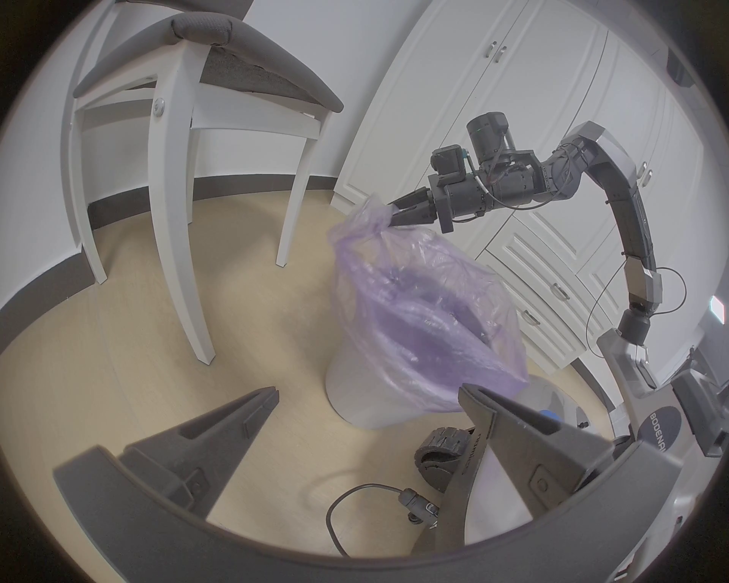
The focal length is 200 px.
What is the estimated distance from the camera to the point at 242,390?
0.952 feet

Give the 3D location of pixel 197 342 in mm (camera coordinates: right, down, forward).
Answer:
(-251, 74, 238)

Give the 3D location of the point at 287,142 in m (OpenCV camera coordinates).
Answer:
(-0.360, -0.713, 0.759)

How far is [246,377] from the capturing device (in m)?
0.309

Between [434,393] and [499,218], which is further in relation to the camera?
[499,218]

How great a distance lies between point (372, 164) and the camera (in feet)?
2.762

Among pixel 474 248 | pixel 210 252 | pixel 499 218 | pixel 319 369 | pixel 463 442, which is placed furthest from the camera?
pixel 474 248

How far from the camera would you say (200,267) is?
41.5 cm

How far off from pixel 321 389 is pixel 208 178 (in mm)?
842

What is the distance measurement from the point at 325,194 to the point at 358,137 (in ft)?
1.387

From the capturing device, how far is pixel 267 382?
1.057 feet

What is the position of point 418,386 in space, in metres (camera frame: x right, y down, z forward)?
(0.053, 0.090, 0.176)

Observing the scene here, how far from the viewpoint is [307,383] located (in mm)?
353

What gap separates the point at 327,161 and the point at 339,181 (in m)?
0.257

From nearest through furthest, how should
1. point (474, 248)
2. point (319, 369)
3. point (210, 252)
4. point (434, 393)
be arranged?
point (434, 393) → point (319, 369) → point (210, 252) → point (474, 248)

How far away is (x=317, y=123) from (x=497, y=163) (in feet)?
1.043

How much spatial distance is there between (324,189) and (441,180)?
1188mm

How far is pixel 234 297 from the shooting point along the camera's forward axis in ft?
1.344

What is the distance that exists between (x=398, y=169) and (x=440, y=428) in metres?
0.945

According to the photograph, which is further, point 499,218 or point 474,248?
point 474,248

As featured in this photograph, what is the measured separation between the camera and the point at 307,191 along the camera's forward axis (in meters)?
1.076

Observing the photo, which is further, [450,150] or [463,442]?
[463,442]

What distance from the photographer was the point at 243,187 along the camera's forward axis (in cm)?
73.4
